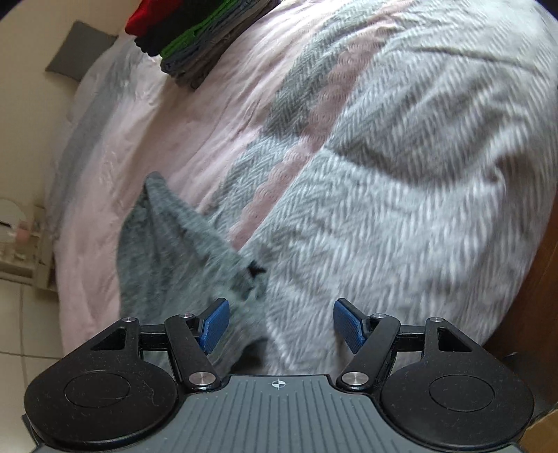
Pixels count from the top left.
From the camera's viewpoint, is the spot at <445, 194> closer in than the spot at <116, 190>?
Yes
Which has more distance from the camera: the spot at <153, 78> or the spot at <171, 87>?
The spot at <153, 78> is more distant.
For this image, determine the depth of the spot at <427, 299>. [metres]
0.138 metres.
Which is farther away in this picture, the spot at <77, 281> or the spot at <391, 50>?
The farther one is the spot at <77, 281>.
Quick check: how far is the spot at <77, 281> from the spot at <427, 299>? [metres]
Somewhere around 0.942 metres.
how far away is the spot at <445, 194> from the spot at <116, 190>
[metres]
Estimated: 0.713 metres.
